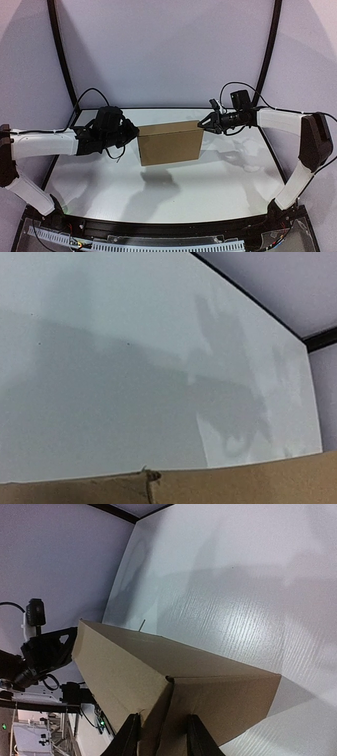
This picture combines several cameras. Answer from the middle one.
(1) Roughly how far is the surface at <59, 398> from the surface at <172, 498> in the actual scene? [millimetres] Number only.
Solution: 202
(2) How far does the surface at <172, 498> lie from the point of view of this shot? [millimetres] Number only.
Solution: 103
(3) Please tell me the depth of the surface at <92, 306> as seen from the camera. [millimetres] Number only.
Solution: 335
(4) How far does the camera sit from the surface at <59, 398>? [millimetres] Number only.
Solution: 280
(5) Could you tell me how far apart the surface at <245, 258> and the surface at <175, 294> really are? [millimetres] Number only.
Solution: 210
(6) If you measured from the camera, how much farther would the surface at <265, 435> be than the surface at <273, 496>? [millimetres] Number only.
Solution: 360
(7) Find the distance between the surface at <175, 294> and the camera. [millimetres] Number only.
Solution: 445
